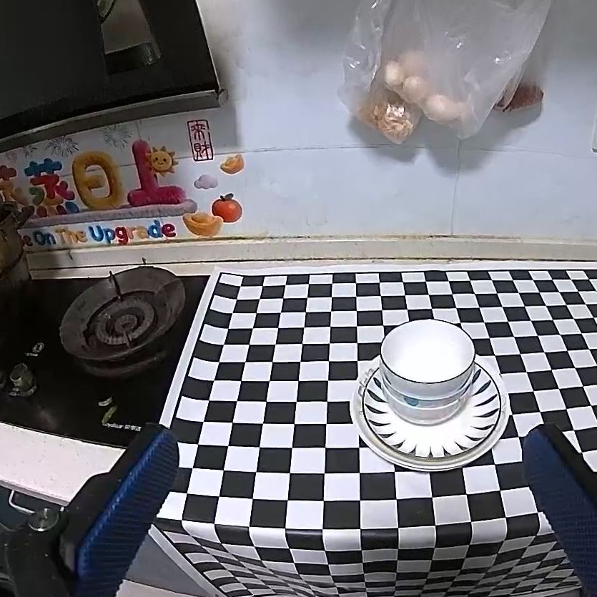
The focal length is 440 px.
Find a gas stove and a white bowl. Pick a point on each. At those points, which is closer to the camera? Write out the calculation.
Gas stove: at (13, 375), depth ≈ 56.0 cm
White bowl: at (426, 355), depth ≈ 48.6 cm
Depths: 48.6 < 56.0
Closer to the camera: white bowl
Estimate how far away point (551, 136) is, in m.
0.67
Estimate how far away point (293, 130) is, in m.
0.69
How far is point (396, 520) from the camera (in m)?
0.45
